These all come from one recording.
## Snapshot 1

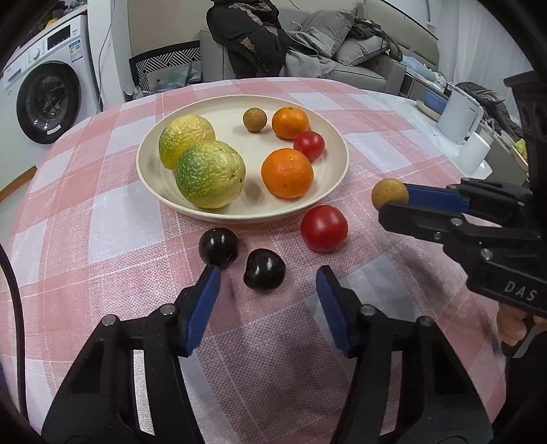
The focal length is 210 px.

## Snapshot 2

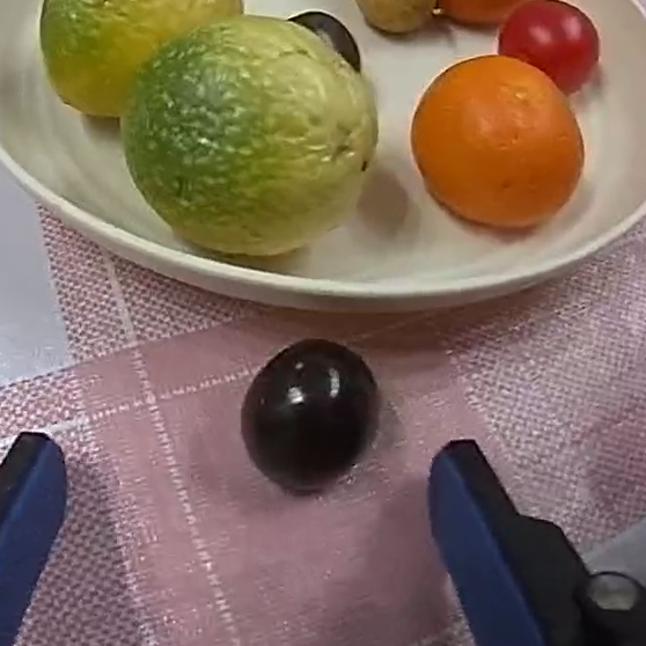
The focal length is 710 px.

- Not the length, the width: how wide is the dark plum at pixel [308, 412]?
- about 2.5 centimetres
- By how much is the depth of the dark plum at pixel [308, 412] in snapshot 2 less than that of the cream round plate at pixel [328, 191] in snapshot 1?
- 2.6 centimetres
